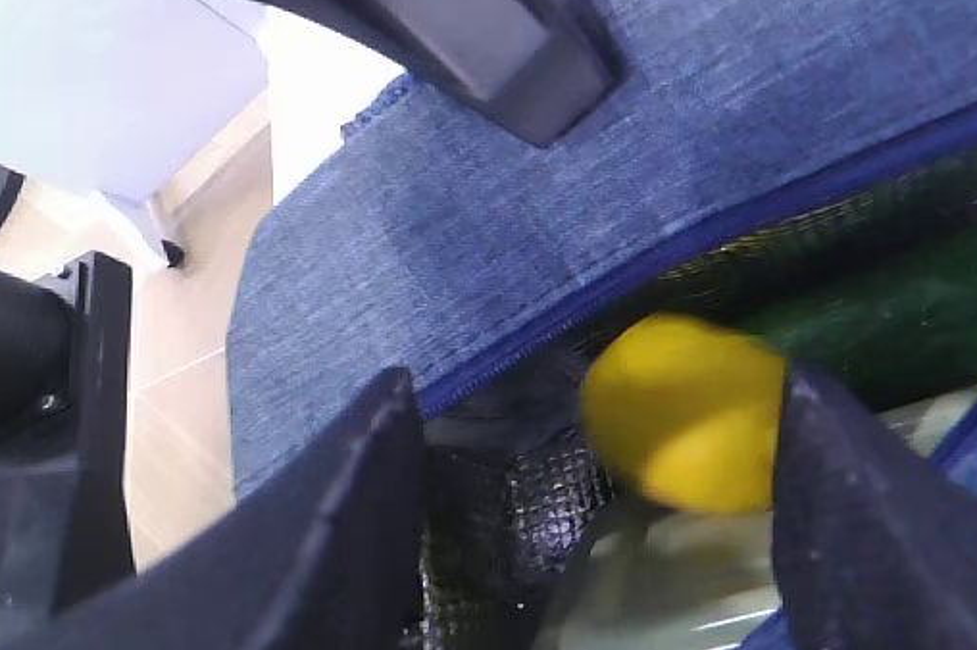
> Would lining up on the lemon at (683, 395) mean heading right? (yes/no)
Yes
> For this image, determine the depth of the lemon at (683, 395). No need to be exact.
Around 220 mm
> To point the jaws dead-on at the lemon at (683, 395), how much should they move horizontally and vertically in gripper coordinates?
Right by 23 mm and down by 53 mm
